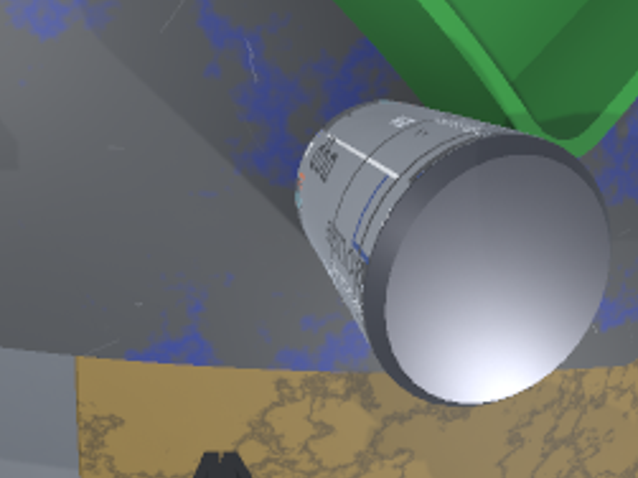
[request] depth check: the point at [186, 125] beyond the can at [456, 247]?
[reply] yes
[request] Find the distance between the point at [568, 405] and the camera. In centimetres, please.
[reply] 30.4 centimetres
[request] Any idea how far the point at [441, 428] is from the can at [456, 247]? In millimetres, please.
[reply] 191 millimetres
